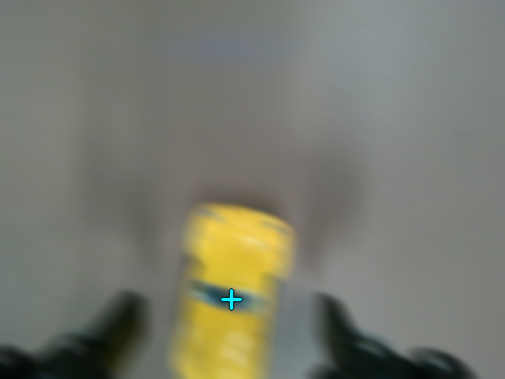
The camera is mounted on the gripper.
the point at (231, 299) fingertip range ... 0.02 m
